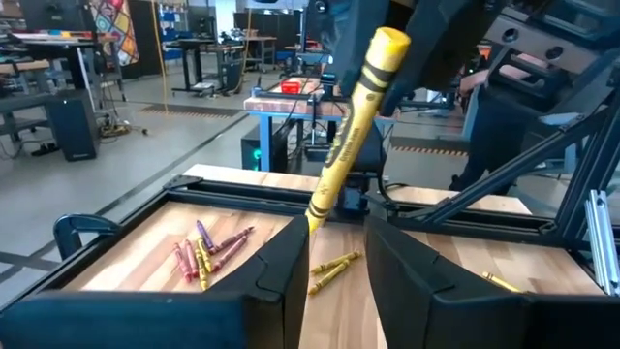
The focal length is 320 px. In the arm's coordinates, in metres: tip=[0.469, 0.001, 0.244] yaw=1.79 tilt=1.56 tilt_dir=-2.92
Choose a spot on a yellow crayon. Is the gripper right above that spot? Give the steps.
Yellow crayon: at (390, 42)
Going straight down, the gripper lands at: (340, 232)
Error right in the picture ≈ 0.008 m
Error up in the picture ≈ -0.009 m (measured in the arm's xy plane; from this camera angle, the point appears above the landing spot)
Picture right, in the arm's axes = (cos(yaw), sin(yaw)) = (cos(1.79), sin(1.79)) = (-0.217, 0.976)
Picture up, in the arm's axes = (-sin(yaw), cos(yaw)) = (-0.976, -0.217)
Move = error right · picture right + error up · picture up = 0.008 · (-0.217, 0.976) + (-0.009) · (-0.976, -0.217) = (0.007, 0.010) m
Target = tip + move = (0.469, 0.001) + (0.007, 0.010) = (0.476, 0.011) m
Length of the move = √(0.007² + 0.010²) = 0.012 m
Lined up (within 0.02 m)? 0.012 < 0.02, so yes
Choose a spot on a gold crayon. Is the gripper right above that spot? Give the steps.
Gold crayon: at (339, 269)
Going straight down, the gripper lands at: (340, 232)
Error right in the picture ≈ 0.033 m
Error up in the picture ≈ 0.283 m (measured in the arm's xy plane; from this camera angle, the point appears below the landing spot)
Picture right, in the arm's axes = (cos(yaw), sin(yaw)) = (cos(1.79), sin(1.79)) = (-0.217, 0.976)
Picture up, in the arm's axes = (-sin(yaw), cos(yaw)) = (-0.976, -0.217)
Move = error right · picture right + error up · picture up = 0.033 · (-0.217, 0.976) + 0.283 · (-0.976, -0.217) = (-0.283, -0.029) m
Target = tip + move = (0.469, 0.001) + (-0.283, -0.029) = (0.186, -0.028) m
Length of the move = √((-0.283)² + (-0.029)²) = 0.284 m
Lined up (within 0.02 m)? 0.284 ≥ 0.02, so no
